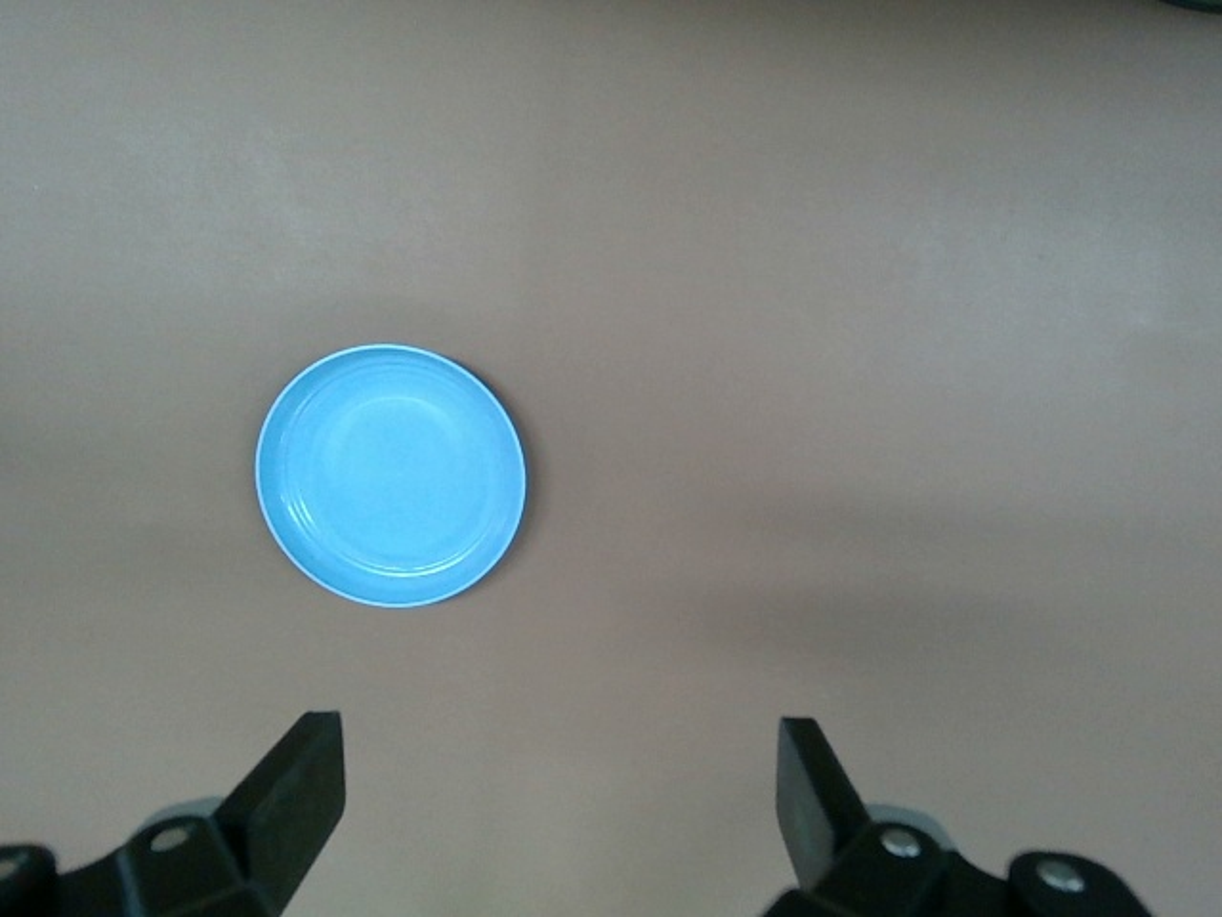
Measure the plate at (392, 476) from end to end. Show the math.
Real size ≈ 20.1 cm
Opposite edges: (254, 475), (526, 475)
Size in pixels = 526 - 254 = 272 px
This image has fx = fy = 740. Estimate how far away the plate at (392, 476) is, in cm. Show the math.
Depth = focal length × real size / size in pixels = 740 × 20.1 / 272 = 54.7 cm
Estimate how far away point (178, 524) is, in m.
0.572
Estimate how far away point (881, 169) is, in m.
0.545
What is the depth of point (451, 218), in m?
0.541
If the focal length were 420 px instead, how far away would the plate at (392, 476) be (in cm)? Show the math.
Depth = focal length × real size / size in pixels = 420 × 20.1 / 272 = 31.0 cm
